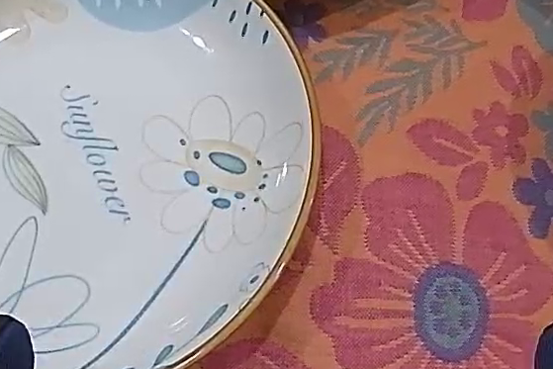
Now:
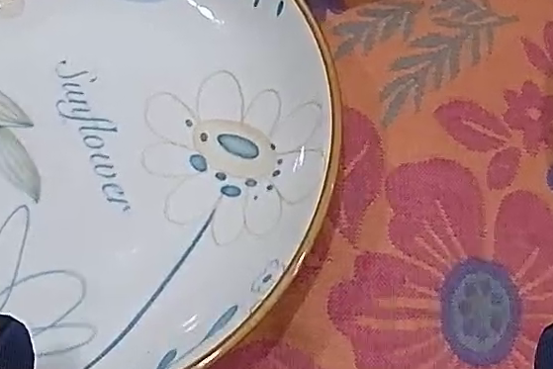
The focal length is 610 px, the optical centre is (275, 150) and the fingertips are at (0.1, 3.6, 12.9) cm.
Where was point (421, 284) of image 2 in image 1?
[396, 286]
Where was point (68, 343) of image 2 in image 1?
[74, 341]
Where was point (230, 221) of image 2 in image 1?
[220, 230]
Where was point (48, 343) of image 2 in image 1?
[55, 341]
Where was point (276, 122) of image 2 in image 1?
[261, 141]
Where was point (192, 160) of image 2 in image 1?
[186, 176]
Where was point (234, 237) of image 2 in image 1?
[224, 245]
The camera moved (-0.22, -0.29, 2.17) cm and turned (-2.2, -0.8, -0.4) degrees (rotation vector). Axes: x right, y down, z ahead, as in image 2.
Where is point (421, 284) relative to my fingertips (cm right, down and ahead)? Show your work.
Same point in image 1: (396, 286)
Lens distortion: small
Corrected for the turn = (396, 286) rotated by (2.2, 0.8, 0.4) degrees = (403, 263)
Disparity in y = 263 - 284 = -21 px
Pixels from centre = 263 - 150 = 113 px
Depth = (focal length * move down - pixels from centre * move ahead) / disparity = (610 * (-0.29) - 113 * 2.17) / (-21) = (-176.9 - 245.21) / (-21) = -422.11 / (-21) = 20.1 cm
Right of the camera ≈ 5.0 cm
Down from the camera ≈ 4.6 cm
From the fingertips = (right, down, depth) - fingertips = (5.0, 4.6, 20.1) - (0.1, 3.6, 12.9) = (4.9, 1.0, 7.2) cm
Would closing now pinch that exact spot? no
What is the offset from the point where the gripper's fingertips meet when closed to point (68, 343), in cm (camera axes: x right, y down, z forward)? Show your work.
Same point in image 1: (74, 341)
Lens distortion: significant, but it mostly cancels in the depth
Corrected for the turn = (74, 341) rotated by (2.2, 0.8, 0.4) degrees = (84, 313)
Disparity in y = 313 - 343 = -30 px
Pixels from centre = 313 - 150 = 163 px
Depth = (focal length * move down - pixels from centre * move ahead) / disparity = (610 * (-0.29) - 163 * 2.17) / (-30) = (-176.9 - 353.71) / (-30) = -530.61 / (-30) = 17.7 cm
Right of the camera ≈ -6.5 cm
Down from the camera ≈ 6.1 cm
From the fingertips = (right, down, depth) - fingertips = (-6.5, 6.1, 17.7) - (0.1, 3.6, 12.9) = (-6.6, 2.5, 4.8) cm
Would closing now pinch that exact spot? no
